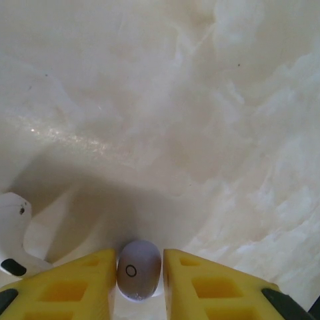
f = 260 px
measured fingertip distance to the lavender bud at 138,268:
5 millimeters
